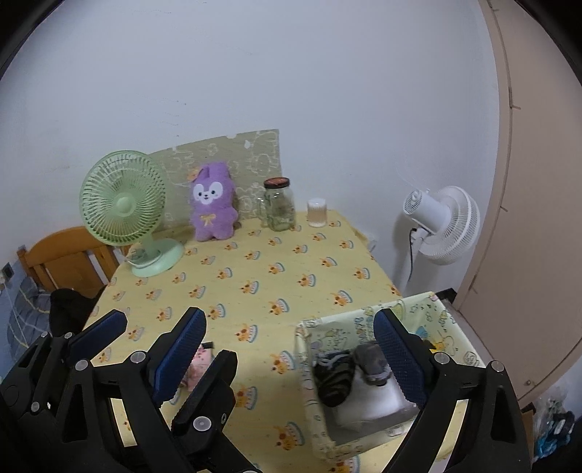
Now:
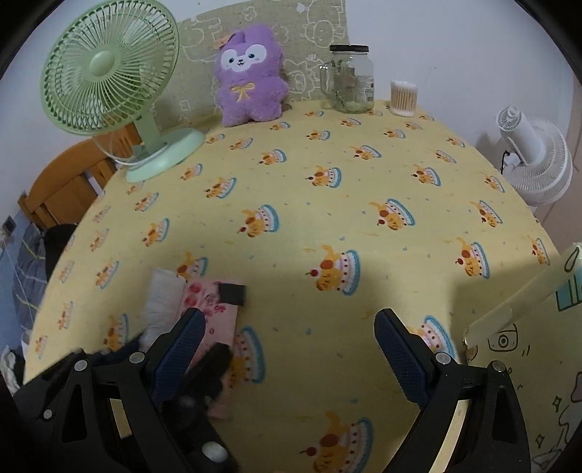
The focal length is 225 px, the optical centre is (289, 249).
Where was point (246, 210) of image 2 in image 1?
[211, 306]
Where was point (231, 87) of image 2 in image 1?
[200, 215]
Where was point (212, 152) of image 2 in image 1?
[190, 265]
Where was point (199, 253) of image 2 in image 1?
hidden
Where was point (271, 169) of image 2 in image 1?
[223, 281]
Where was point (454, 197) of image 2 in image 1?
[320, 292]
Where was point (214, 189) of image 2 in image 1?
[194, 292]
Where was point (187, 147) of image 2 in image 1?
[174, 258]
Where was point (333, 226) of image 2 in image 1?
[248, 314]
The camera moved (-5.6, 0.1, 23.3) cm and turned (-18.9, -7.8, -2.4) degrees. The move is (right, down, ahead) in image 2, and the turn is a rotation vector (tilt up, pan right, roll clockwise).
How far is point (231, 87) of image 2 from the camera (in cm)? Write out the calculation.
Match in image 1: (200, 215)
Lens distortion: too large to triangulate
Depth ~ 32.3 cm
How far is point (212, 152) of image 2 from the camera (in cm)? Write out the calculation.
Match in image 1: (190, 265)
Lens distortion: too large to triangulate
Depth ~ 31.3 cm
